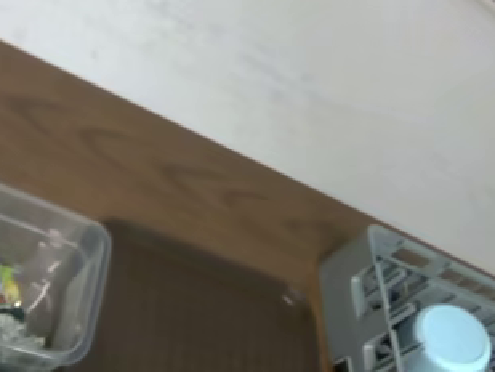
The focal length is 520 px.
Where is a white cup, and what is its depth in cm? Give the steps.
Pixel: (447, 363)
Opposite edges: (414, 350), (490, 350)
Size in the image = 490 - 414 = 76 px
Actual size ≈ 9.4 cm
Distance = focal length · actual size / size in the image = 520 · 9.4 / 76 = 64.3 cm
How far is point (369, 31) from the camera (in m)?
0.654
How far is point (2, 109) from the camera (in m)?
0.597
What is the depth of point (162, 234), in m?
0.609
